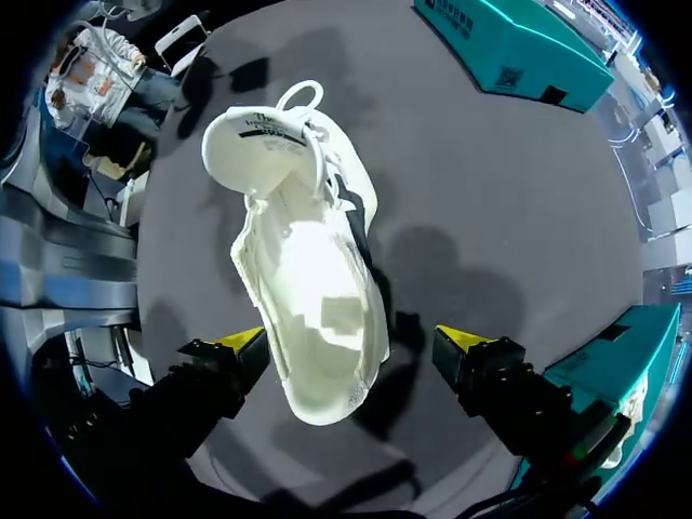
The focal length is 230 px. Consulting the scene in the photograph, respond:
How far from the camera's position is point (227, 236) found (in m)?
0.26

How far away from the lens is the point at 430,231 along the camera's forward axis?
227mm

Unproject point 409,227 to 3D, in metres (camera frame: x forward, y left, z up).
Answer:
(0.230, -0.060, 0.022)

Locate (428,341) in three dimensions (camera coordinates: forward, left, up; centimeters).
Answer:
(21.0, -7.9, -9.4)

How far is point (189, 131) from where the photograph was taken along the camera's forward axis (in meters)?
0.30

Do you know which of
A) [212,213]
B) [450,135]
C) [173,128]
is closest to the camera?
[450,135]

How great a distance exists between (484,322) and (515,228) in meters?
0.11

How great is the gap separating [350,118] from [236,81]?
26.9cm

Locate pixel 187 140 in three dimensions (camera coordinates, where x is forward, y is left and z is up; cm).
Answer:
(30.0, 29.2, 19.5)

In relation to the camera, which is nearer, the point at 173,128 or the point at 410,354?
the point at 410,354

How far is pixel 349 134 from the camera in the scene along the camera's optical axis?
10.06 inches

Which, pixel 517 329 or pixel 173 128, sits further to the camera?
pixel 173 128

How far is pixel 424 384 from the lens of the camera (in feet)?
0.67

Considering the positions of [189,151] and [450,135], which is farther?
[189,151]

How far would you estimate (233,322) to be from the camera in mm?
238

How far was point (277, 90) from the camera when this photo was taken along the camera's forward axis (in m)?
0.29

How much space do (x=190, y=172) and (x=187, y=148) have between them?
6.2 centimetres

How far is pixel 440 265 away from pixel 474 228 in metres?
0.06

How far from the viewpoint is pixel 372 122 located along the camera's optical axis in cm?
25.5

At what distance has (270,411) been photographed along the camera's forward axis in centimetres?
21.6

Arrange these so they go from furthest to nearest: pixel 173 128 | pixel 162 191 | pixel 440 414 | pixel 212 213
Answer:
pixel 173 128 > pixel 162 191 > pixel 212 213 > pixel 440 414

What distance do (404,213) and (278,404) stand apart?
265mm

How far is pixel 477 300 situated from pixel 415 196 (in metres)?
0.13
